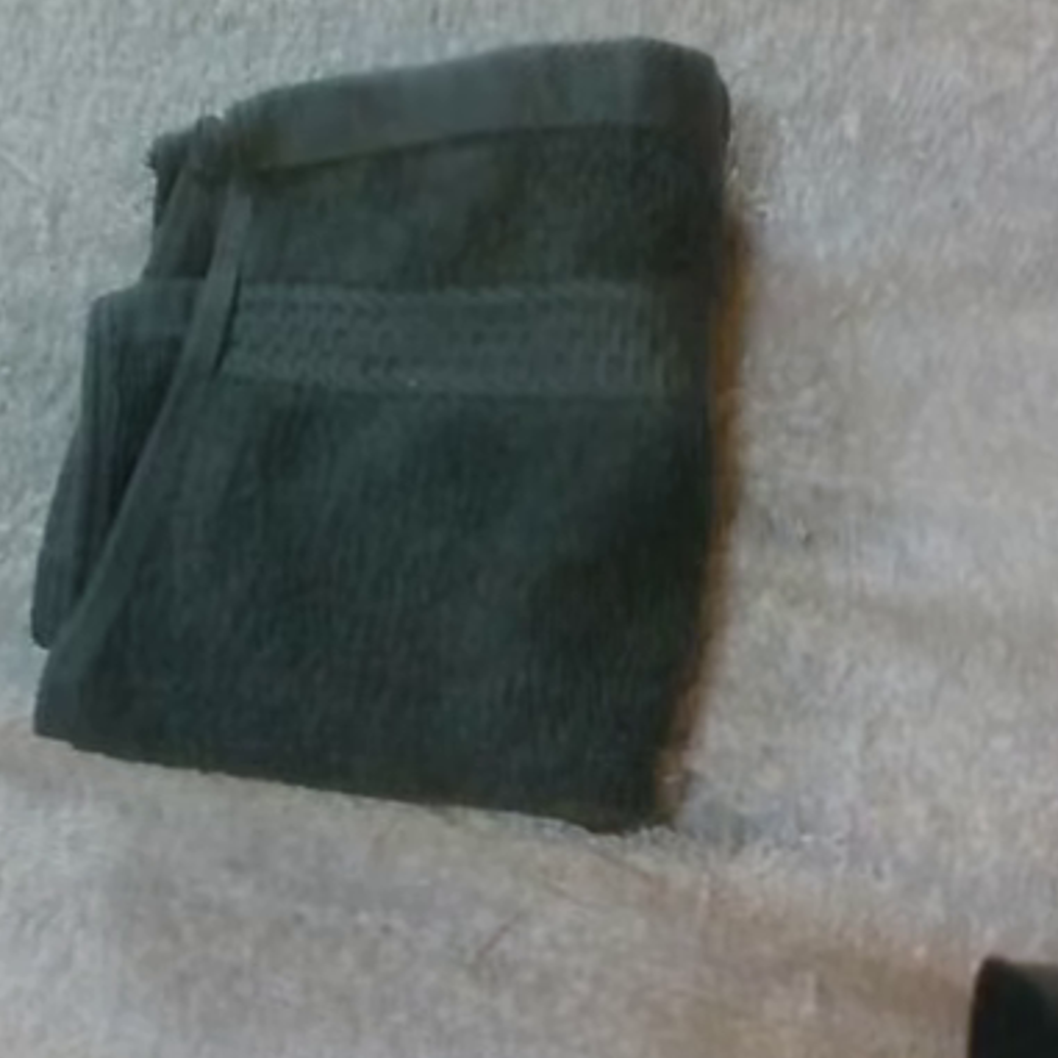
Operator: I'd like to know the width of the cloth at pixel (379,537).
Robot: Somewhere near 0.146m.
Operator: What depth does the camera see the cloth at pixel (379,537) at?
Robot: About 0.364m from the camera.
